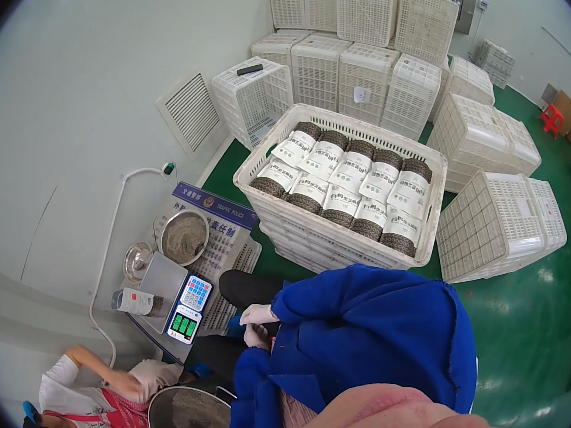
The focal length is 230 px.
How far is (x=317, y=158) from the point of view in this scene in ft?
2.62

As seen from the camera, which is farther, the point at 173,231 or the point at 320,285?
the point at 173,231

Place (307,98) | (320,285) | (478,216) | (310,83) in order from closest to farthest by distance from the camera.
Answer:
(320,285) → (478,216) → (310,83) → (307,98)

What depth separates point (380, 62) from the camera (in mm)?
1163

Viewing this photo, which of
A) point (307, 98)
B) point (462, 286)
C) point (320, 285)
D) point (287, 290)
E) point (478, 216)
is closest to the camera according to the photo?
point (320, 285)

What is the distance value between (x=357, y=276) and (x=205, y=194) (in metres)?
0.94

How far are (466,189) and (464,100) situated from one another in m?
0.63

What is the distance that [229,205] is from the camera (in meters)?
1.06

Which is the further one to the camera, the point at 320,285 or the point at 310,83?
the point at 310,83

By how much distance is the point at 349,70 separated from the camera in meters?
1.33

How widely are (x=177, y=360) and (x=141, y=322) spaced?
262 mm

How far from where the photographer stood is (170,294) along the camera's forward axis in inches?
30.47

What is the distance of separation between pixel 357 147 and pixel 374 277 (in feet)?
1.98

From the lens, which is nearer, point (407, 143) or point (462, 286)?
point (407, 143)

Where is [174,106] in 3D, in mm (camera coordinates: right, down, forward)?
(-677, -648, 1143)

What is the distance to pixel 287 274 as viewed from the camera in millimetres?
1262

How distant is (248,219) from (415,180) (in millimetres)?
708

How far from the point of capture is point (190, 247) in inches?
36.94

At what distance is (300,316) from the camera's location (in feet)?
1.63

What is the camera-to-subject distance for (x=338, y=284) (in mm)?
426

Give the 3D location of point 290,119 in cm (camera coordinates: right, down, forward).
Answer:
(1.5, -35.3, 79.9)

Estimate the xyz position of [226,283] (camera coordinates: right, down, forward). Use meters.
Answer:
(-0.209, 0.243, 0.748)

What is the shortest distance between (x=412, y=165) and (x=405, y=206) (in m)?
0.17
